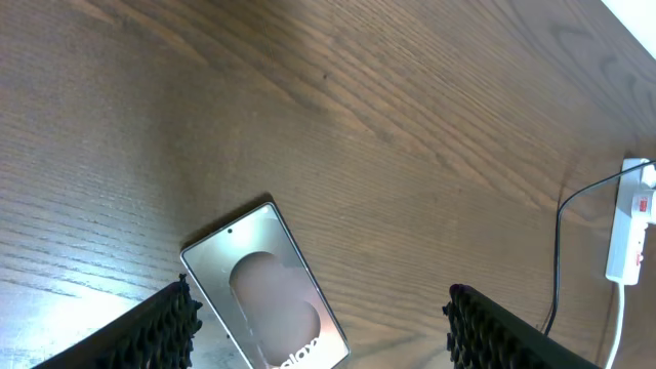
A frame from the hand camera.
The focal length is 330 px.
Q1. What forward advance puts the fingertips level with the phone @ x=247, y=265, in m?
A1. 0.140 meters

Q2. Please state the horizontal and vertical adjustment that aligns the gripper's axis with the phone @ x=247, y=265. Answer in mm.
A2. 66 millimeters left and 103 millimeters down

